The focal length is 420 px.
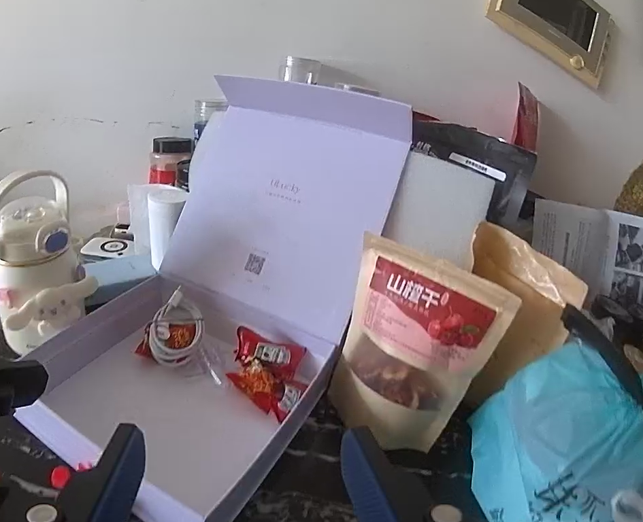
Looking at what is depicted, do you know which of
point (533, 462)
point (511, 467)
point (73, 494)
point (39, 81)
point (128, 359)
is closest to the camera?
point (73, 494)

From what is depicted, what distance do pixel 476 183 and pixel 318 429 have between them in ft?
0.939

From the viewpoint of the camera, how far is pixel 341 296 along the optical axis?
1.306 ft

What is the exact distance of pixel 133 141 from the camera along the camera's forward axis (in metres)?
0.603

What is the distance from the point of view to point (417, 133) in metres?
0.513

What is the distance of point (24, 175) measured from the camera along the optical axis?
0.291 meters

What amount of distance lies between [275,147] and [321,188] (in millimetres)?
73

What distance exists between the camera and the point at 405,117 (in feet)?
1.261

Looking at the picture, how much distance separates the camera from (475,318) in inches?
12.21

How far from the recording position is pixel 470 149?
0.449 m

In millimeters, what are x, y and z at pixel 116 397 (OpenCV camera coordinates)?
(-187, 124, 336)

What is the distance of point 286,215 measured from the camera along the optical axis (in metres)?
0.426

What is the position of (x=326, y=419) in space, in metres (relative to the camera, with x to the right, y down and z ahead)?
(0.008, 0.148, 0.377)

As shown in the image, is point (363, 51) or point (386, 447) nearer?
point (386, 447)

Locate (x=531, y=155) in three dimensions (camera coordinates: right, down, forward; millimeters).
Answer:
(216, -112, 381)

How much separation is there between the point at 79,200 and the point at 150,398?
456 mm

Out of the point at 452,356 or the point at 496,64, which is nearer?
the point at 452,356

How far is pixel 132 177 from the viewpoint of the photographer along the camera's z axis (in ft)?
2.055

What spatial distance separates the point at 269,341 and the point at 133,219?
279 mm

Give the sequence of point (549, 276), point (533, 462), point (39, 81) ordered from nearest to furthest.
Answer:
point (533, 462)
point (549, 276)
point (39, 81)

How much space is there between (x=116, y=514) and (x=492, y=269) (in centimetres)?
37.9

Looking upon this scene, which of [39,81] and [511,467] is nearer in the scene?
[511,467]

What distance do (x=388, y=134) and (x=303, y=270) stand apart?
0.167 meters
